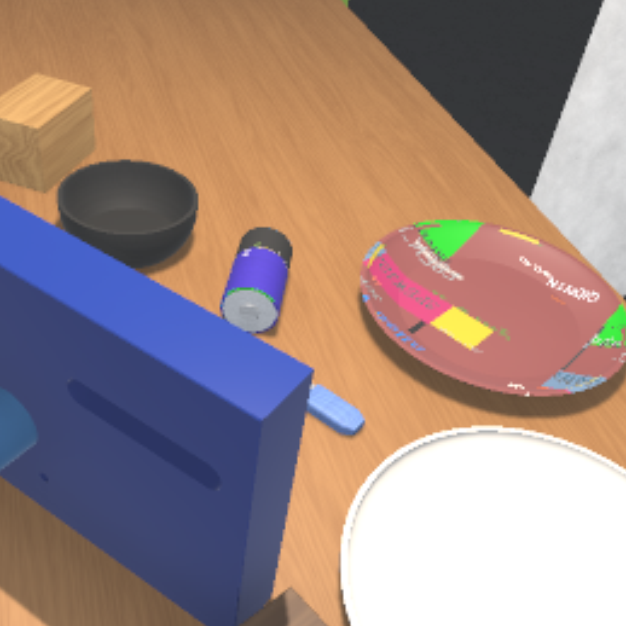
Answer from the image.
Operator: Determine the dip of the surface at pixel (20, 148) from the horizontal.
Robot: roughly 90 degrees
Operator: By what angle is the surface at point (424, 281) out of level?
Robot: roughly 0 degrees
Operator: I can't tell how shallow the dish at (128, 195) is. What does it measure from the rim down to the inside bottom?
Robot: roughly 29 millimeters
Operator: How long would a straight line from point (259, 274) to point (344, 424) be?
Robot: roughly 99 millimeters
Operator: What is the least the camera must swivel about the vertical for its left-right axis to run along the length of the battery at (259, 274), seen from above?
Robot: roughly 84 degrees
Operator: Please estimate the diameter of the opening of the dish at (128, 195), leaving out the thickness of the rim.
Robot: roughly 78 millimeters
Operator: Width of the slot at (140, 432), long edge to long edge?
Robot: roughly 12 millimeters
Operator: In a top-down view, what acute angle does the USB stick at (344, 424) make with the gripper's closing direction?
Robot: roughly 41 degrees
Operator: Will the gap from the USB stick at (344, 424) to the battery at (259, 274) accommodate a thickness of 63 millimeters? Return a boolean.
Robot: false
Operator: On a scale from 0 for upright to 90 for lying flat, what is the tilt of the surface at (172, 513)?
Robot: roughly 0 degrees
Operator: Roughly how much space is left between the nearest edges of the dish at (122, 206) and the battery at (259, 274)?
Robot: roughly 30 millimeters
